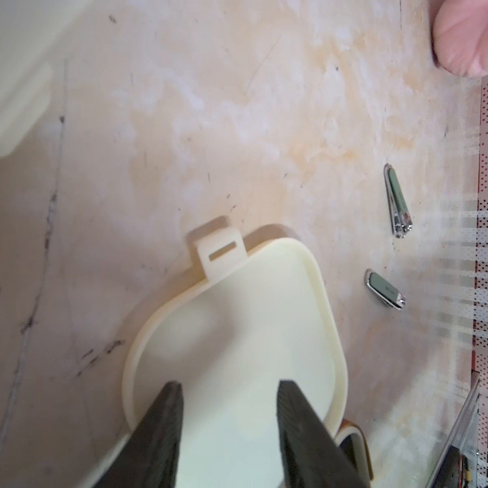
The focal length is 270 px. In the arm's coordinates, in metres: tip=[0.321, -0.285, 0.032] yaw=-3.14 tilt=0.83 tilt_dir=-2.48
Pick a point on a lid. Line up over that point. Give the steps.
Lid: pixel (235, 330)
Spot straight below the gripper: (205, 381)
Gap right in the picture ~ 0.015 m
Gap up in the picture ~ 0.016 m
Picture right, in the arm's axes = (cos(yaw), sin(yaw)) = (cos(-3.14), sin(-3.14)) = (-1.000, -0.002)
Picture up, in the arm's axes = (-sin(yaw), cos(yaw)) = (0.002, -1.000)
Move = gap right * picture right + gap up * picture up = 0.015 * (-1.000, -0.002) + 0.016 * (0.002, -1.000) = (-0.015, -0.016) m
Goal = tip + move = (0.321, -0.285) + (-0.015, -0.016) = (0.306, -0.301) m
Length of the move = sqrt((-0.015)**2 + (-0.016)**2) = 0.022 m
Lined up to begin with (within 0.02 m)? 0.022 >= 0.02, so no
